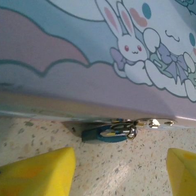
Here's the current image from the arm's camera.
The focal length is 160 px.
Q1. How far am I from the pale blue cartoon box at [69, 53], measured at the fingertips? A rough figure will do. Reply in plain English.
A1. Straight-line range from the fingertips to the pale blue cartoon box at [69, 53]: 7 cm.

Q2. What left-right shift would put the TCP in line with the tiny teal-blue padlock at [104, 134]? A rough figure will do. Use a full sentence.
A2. In the left-right direction, the tiny teal-blue padlock at [104, 134] is displaced from the claw by 1 cm to the left.

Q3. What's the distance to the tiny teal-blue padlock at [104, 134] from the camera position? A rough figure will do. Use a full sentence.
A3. The distance from the camera to the tiny teal-blue padlock at [104, 134] is 10 cm.

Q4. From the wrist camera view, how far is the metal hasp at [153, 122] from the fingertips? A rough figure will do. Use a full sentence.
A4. The metal hasp at [153, 122] sits 3 cm from the gripper's fingertips.

